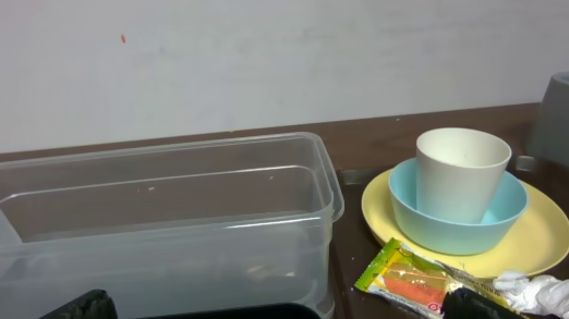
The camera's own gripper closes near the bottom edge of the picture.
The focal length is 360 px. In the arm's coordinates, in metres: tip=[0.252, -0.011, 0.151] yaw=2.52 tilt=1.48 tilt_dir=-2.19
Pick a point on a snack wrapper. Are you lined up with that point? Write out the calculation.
Snack wrapper: pixel (409, 279)
Going straight down, the gripper lands: below the picture
Offset right in the picture ≈ 0.097 m
Offset up in the picture ≈ 0.140 m
Picture right, in the arm's axes = (cos(yaw), sin(yaw)) = (cos(2.52), sin(2.52)) = (-0.813, 0.582)
Picture up, in the arm's axes = (-sin(yaw), cos(yaw)) = (-0.582, -0.813)
Move = offset right · picture right + offset up · picture up = 0.097 · (-0.813, 0.582) + 0.140 · (-0.582, -0.813) = (-0.160, -0.057) m
Goal = tip + move = (0.252, -0.011) + (-0.160, -0.057) = (0.092, -0.068) m
Length of the move = √((-0.160)² + (-0.057)²) = 0.170 m
Lined up (within 0.02 m)? 0.170 ≥ 0.02, so no
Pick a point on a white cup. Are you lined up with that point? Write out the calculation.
White cup: pixel (464, 155)
Going straight down, the gripper lands: below the picture
Offset right in the picture ≈ 0.168 m
Offset up in the picture ≈ 0.229 m
Picture right, in the arm's axes = (cos(yaw), sin(yaw)) = (cos(2.52), sin(2.52)) = (-0.813, 0.582)
Picture up, in the arm's axes = (-sin(yaw), cos(yaw)) = (-0.582, -0.813)
Move = offset right · picture right + offset up · picture up = 0.168 · (-0.813, 0.582) + 0.229 · (-0.582, -0.813) = (-0.270, -0.088) m
Goal = tip + move = (0.252, -0.011) + (-0.270, -0.088) = (-0.018, -0.099) m
Length of the move = √((-0.270)² + (-0.088)²) = 0.284 m
Lined up (within 0.02 m)? 0.284 ≥ 0.02, so no
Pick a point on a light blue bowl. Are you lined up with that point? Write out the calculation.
Light blue bowl: pixel (450, 237)
Going straight down, the gripper lands: below the picture
Offset right in the picture ≈ 0.140 m
Offset up in the picture ≈ 0.169 m
Picture right, in the arm's axes = (cos(yaw), sin(yaw)) = (cos(2.52), sin(2.52)) = (-0.813, 0.582)
Picture up, in the arm's axes = (-sin(yaw), cos(yaw)) = (-0.582, -0.813)
Move = offset right · picture right + offset up · picture up = 0.140 · (-0.813, 0.582) + 0.169 · (-0.582, -0.813) = (-0.212, -0.056) m
Goal = tip + move = (0.252, -0.011) + (-0.212, -0.056) = (0.040, -0.067) m
Length of the move = √((-0.212)² + (-0.056)²) = 0.219 m
Lined up (within 0.02 m)? 0.219 ≥ 0.02, so no
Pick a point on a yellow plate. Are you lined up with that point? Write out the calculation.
Yellow plate: pixel (534, 244)
Going straight down, the gripper lands: below the picture
Offset right in the picture ≈ 0.218 m
Offset up in the picture ≈ 0.172 m
Picture right, in the arm's axes = (cos(yaw), sin(yaw)) = (cos(2.52), sin(2.52)) = (-0.813, 0.582)
Picture up, in the arm's axes = (-sin(yaw), cos(yaw)) = (-0.582, -0.813)
Move = offset right · picture right + offset up · picture up = 0.218 · (-0.813, 0.582) + 0.172 · (-0.582, -0.813) = (-0.277, -0.013) m
Goal = tip + move = (0.252, -0.011) + (-0.277, -0.013) = (-0.025, -0.024) m
Length of the move = √((-0.277)² + (-0.013)²) = 0.277 m
Lined up (within 0.02 m)? 0.277 ≥ 0.02, so no
